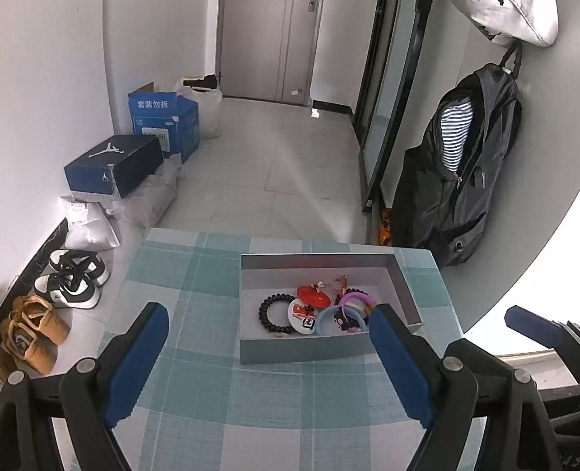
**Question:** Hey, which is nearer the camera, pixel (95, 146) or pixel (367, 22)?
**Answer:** pixel (95, 146)

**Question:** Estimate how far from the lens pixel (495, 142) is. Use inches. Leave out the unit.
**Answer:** 14.9

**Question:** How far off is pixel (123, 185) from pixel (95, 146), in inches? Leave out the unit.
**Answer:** 13.0

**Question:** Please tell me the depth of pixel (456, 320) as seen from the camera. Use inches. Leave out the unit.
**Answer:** 12.9

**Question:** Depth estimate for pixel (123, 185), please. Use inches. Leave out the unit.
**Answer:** 32.8

